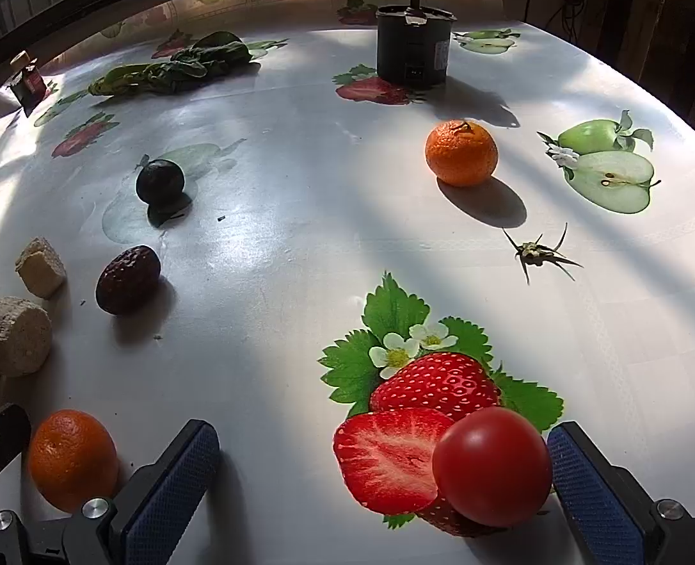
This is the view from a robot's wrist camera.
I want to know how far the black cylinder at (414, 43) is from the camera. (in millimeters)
Around 246 mm.
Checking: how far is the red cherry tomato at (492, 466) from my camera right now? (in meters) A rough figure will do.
0.08 m, roughly.
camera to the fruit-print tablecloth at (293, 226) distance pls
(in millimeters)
Maybe 170 mm.
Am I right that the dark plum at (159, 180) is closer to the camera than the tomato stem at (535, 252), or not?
No.
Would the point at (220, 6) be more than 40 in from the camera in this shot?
No.
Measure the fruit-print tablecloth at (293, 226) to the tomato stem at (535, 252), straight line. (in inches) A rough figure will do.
roughly 4 in
